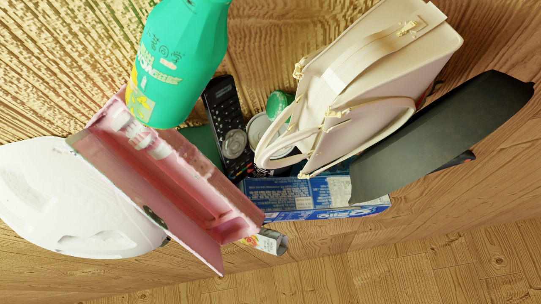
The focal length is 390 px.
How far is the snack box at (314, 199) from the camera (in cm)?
57.1
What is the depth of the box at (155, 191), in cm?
45.0
